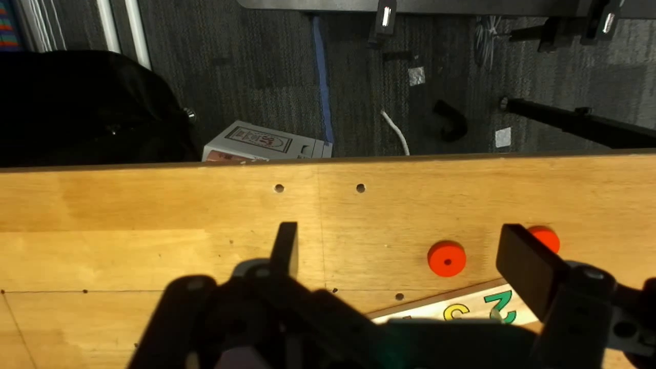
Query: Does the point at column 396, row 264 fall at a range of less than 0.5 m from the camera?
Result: yep
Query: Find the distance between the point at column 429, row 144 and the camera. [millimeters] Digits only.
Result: 1224
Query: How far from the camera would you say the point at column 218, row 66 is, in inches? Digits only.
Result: 47.0
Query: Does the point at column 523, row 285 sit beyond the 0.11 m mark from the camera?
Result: yep
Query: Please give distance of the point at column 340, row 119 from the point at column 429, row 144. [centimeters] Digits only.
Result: 30.3
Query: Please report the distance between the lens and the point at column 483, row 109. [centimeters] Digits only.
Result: 117.4
